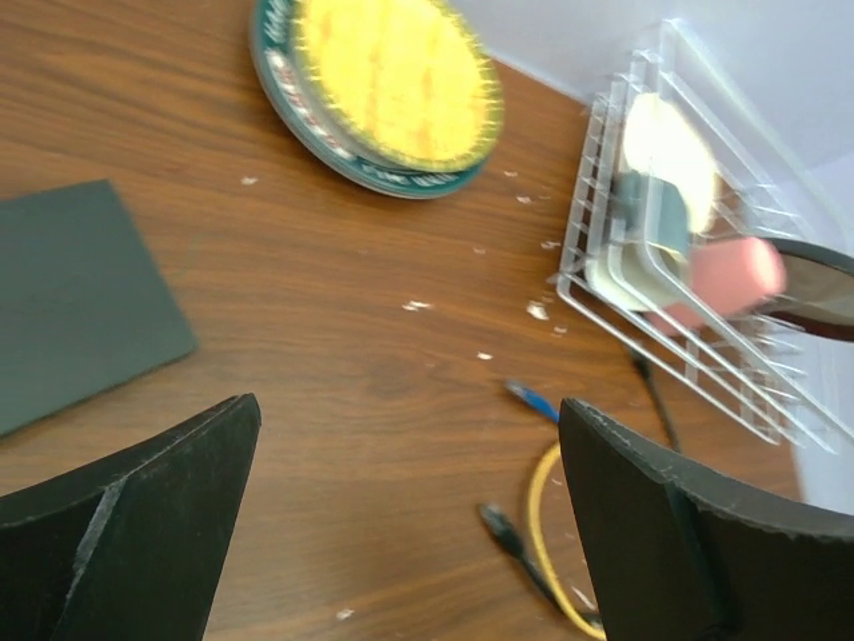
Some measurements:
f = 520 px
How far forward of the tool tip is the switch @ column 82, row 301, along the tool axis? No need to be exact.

About 9 cm along the axis.

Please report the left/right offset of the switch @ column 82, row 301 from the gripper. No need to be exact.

Roughly 16 cm to the left for the switch @ column 82, row 301.

